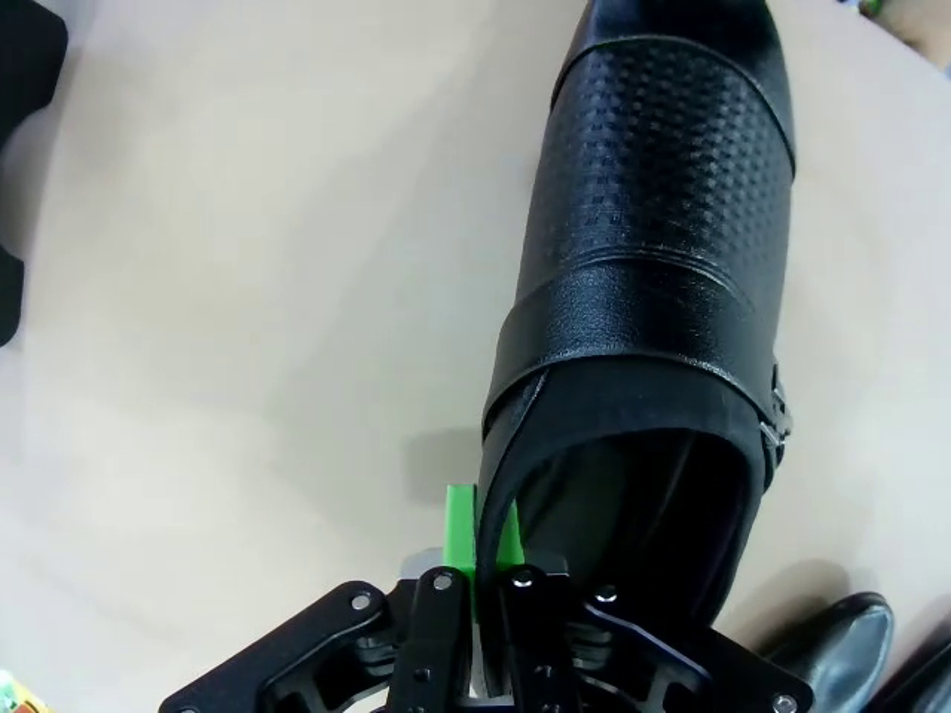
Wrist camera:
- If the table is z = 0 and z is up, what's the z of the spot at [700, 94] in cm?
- 5.9 cm
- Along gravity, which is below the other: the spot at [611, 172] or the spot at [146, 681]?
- the spot at [146, 681]
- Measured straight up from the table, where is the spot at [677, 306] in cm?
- 8.3 cm
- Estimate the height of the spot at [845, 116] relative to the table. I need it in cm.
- 0.0 cm
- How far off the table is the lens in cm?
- 18.7 cm
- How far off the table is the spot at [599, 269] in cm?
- 7.5 cm
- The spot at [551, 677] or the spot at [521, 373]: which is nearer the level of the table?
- the spot at [521, 373]
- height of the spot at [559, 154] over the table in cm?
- 5.2 cm
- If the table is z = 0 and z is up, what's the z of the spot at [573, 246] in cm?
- 6.8 cm
